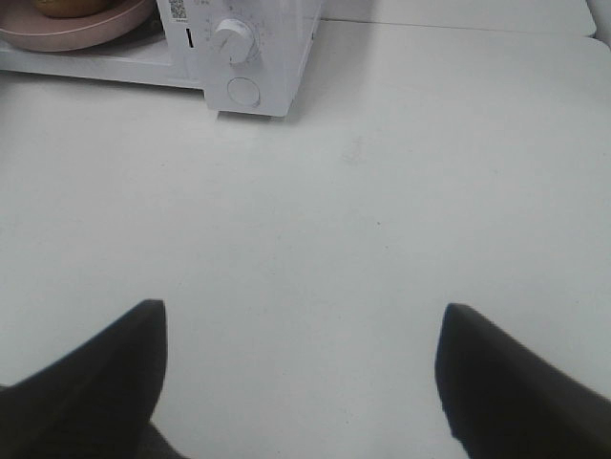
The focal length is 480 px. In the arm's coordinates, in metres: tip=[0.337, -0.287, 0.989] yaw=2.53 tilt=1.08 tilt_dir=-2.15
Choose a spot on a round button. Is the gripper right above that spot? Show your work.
Round button: at (234, 42)
Going straight down, the gripper lands: below the image
Error right in the image: about -0.068 m
Error up in the image: about 0.353 m
Image right, in the arm's axes = (cos(yaw), sin(yaw)) = (cos(2.53), sin(2.53)) = (-0.819, 0.574)
Image up, in the arm's axes = (-sin(yaw), cos(yaw)) = (-0.574, -0.819)
Move = error right * image right + error up * image up = -0.068 * (-0.819, 0.574) + 0.353 * (-0.574, -0.819) = (-0.147, -0.328) m
New position = tip + move = (0.337, -0.287) + (-0.147, -0.328) = (0.190, -0.615) m
Length of the move = sqrt((-0.147)^2 + (-0.328)^2) = 0.359 m
Lined up (within 0.02 m)? 0.359 >= 0.02, so no
